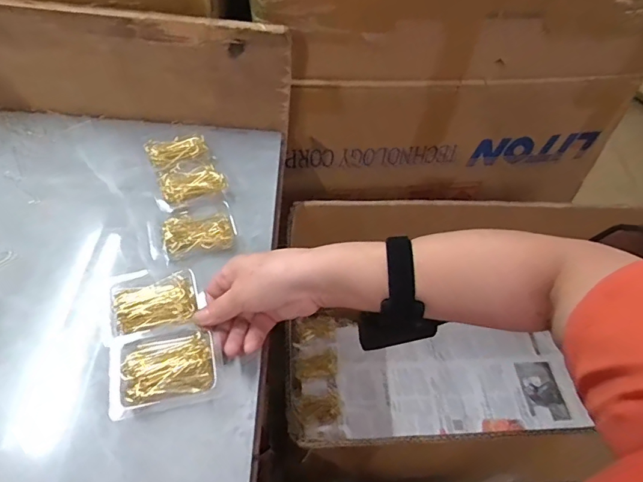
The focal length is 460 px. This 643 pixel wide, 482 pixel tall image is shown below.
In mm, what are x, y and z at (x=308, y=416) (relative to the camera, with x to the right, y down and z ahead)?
(-22, 294, 768)

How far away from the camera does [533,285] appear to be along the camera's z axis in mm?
350

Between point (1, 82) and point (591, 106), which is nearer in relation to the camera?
point (1, 82)

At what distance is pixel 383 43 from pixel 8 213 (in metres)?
0.50

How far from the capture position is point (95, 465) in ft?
1.17

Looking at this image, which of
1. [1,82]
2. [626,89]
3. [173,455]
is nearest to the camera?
[173,455]

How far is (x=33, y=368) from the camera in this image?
1.322ft

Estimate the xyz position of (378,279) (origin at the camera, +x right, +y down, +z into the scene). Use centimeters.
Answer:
(4.5, 3.1, 36.5)

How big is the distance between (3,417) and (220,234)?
242 millimetres

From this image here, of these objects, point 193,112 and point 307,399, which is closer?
point 193,112

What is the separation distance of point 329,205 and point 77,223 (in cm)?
31.4

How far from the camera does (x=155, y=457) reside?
1.195 ft

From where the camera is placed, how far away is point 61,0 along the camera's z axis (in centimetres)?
50.2

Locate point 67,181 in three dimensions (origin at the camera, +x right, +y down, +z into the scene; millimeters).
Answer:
(-300, -71, 542)

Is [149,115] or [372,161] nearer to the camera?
[149,115]

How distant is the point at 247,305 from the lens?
387 mm

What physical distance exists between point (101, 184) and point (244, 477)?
14.48 inches

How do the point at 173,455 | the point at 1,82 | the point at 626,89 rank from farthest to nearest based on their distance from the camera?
1. the point at 626,89
2. the point at 1,82
3. the point at 173,455

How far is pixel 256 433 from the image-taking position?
394mm

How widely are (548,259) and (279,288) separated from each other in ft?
0.69

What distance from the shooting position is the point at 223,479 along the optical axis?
0.36 meters

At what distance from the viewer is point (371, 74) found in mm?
632

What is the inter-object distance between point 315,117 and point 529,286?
1.389 ft
